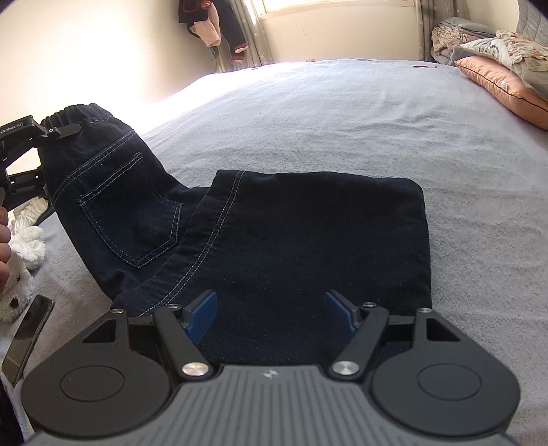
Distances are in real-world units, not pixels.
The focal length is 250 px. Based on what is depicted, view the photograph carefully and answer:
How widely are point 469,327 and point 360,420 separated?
0.177 m

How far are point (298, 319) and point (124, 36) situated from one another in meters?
2.405

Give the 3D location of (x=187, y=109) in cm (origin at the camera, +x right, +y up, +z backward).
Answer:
(-33.4, 49.5, -90.3)

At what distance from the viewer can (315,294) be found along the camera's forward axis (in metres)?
0.192

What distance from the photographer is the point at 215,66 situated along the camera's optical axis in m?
2.277

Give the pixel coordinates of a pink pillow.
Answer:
(507, 86)

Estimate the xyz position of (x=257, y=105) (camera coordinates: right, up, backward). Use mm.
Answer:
(-39, 370, -674)

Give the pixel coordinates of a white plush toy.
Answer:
(24, 247)

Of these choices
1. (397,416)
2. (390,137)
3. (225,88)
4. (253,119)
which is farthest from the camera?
(225,88)

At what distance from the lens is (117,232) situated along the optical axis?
27.1cm

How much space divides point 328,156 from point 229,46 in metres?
2.430

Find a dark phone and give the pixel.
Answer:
[27, 338]

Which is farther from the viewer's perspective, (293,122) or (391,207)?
(293,122)

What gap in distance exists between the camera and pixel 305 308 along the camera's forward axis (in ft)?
0.614

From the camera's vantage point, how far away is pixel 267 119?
1.804ft

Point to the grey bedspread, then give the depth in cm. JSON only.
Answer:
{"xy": [343, 113], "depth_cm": 49.3}

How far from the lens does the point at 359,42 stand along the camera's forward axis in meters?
1.719

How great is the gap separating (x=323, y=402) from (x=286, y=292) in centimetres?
15.6

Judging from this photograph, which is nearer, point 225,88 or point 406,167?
point 406,167

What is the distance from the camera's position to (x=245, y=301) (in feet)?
0.666

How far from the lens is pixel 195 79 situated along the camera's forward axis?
214.3cm
